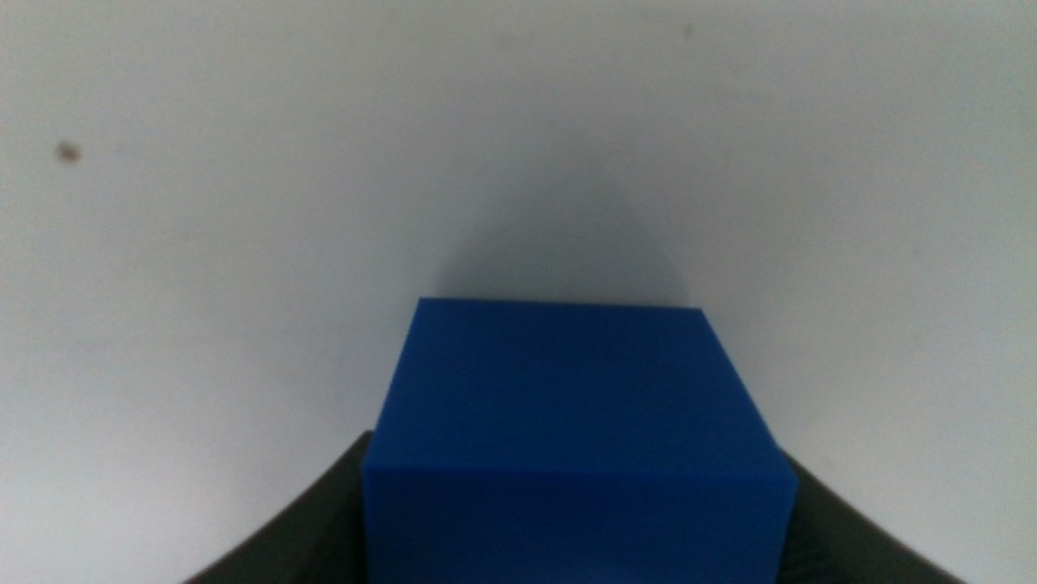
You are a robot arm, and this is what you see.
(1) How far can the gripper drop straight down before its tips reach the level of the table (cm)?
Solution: 3.0 cm
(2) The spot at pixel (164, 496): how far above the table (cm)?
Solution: 0.0 cm
